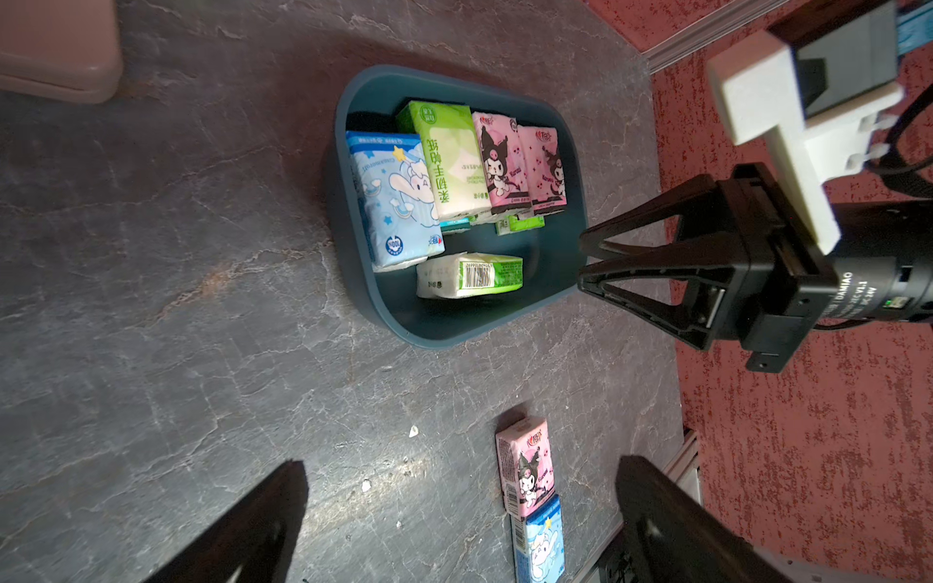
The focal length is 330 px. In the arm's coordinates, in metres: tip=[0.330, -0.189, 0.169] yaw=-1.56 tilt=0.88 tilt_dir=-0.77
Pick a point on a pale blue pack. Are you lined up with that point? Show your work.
Pale blue pack: at (536, 533)
Going straight down, the gripper lands at: (307, 393)
Gap right in the picture ≈ 0.203 m
Gap up in the picture ≈ -0.143 m
Picture right, in the arm's axes = (cos(yaw), sin(yaw)) = (cos(-1.56), sin(-1.56)) = (0.011, -1.000)
Picture up, in the arm's axes = (-sin(yaw), cos(yaw)) = (1.000, 0.011)
Move = gap right × picture right + gap up × picture up = 0.203 × (0.011, -1.000) + (-0.143) × (1.000, 0.011) = (-0.141, -0.205) m
Goal = tip + move = (0.330, -0.189) + (-0.141, -0.205) = (0.189, -0.394) m
Length of the move = √((-0.141)² + (-0.205)²) = 0.249 m
Lined up (within 0.02 m)? 0.249 ≥ 0.02, so no
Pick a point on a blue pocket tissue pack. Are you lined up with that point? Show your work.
Blue pocket tissue pack: at (390, 173)
Going straight down, the gripper lands at: (307, 393)
Gap right in the picture ≈ 0.022 m
Gap up in the picture ≈ 0.125 m
Picture right, in the arm's axes = (cos(yaw), sin(yaw)) = (cos(-1.56), sin(-1.56)) = (0.011, -1.000)
Picture up, in the arm's axes = (-sin(yaw), cos(yaw)) = (1.000, 0.011)
Move = gap right × picture right + gap up × picture up = 0.022 × (0.011, -1.000) + 0.125 × (1.000, 0.011) = (0.125, -0.021) m
Goal = tip + move = (0.330, -0.189) + (0.125, -0.021) = (0.455, -0.210) m
Length of the move = √(0.125² + (-0.021)²) = 0.127 m
Lined up (within 0.02 m)? 0.127 ≥ 0.02, so no
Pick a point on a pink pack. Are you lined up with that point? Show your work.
Pink pack: at (526, 468)
Going straight down, the gripper lands at: (307, 393)
Gap right in the picture ≈ 0.188 m
Gap up in the picture ≈ -0.083 m
Picture right, in the arm's axes = (cos(yaw), sin(yaw)) = (cos(-1.56), sin(-1.56)) = (0.011, -1.000)
Picture up, in the arm's axes = (-sin(yaw), cos(yaw)) = (1.000, 0.011)
Move = gap right × picture right + gap up × picture up = 0.188 × (0.011, -1.000) + (-0.083) × (1.000, 0.011) = (-0.081, -0.189) m
Goal = tip + move = (0.330, -0.189) + (-0.081, -0.189) = (0.249, -0.378) m
Length of the move = √((-0.081)² + (-0.189)²) = 0.206 m
Lined up (within 0.02 m)? 0.206 ≥ 0.02, so no
